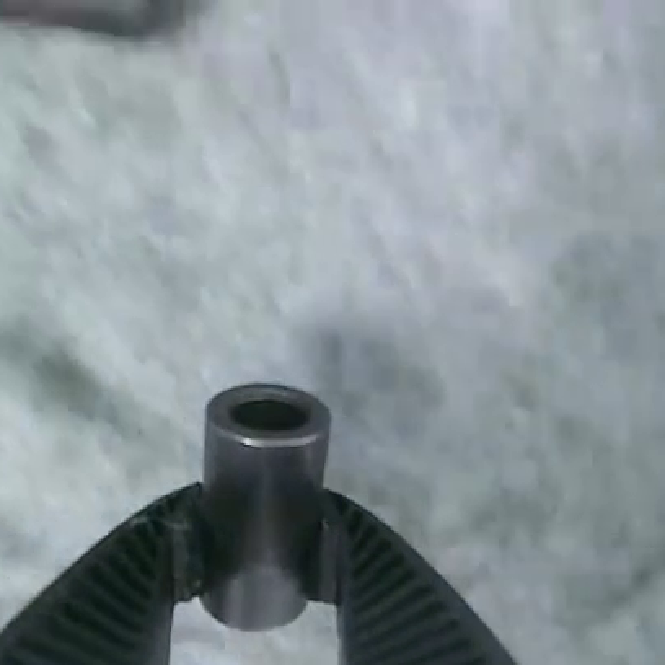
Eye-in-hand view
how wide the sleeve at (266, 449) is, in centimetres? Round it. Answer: 2 cm
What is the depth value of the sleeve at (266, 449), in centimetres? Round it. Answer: 11 cm
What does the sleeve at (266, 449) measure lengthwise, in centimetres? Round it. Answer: 4 cm
